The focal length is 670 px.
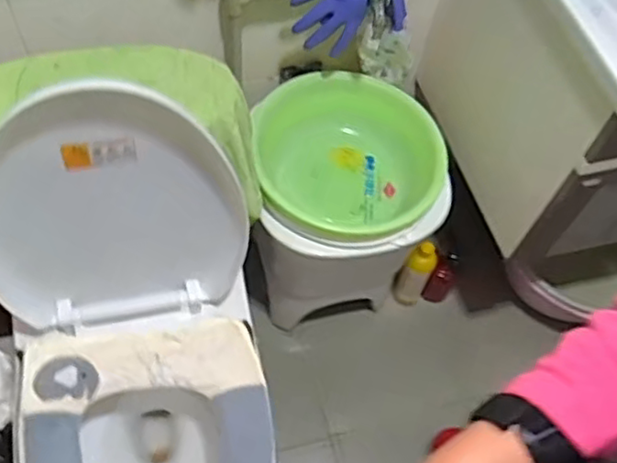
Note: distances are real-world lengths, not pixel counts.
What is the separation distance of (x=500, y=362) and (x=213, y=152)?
997 millimetres

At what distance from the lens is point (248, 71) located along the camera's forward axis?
128.0cm

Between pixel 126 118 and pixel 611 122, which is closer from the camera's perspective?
pixel 126 118

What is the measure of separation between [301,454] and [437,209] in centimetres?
59.5

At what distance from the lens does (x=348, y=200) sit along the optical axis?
1.25 metres

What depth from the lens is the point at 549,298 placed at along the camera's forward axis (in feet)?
4.83

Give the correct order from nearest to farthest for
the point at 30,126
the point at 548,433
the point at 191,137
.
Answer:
1. the point at 548,433
2. the point at 30,126
3. the point at 191,137

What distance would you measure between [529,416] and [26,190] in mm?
705

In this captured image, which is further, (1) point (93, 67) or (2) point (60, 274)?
(2) point (60, 274)

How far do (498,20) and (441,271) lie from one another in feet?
1.72

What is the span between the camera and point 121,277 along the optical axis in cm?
101.8

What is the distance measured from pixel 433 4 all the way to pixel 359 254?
1.700 feet

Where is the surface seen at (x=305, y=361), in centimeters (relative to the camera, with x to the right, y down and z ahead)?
(-0.9, 29.0, 148.8)

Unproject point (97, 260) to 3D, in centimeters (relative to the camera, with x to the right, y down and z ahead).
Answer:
(-32.0, 4.4, 99.0)

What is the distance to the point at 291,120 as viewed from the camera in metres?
1.23

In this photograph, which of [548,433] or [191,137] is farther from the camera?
[191,137]

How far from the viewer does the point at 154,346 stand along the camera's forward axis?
101.5 centimetres

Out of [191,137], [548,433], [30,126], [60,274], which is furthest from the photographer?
[60,274]

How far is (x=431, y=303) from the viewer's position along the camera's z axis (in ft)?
5.12

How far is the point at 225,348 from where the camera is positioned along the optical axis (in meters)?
1.02

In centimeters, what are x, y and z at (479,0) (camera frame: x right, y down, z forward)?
(31.7, -43.1, 126.5)

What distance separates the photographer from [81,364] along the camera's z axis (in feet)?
3.25

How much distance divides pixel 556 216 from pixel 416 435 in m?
0.63
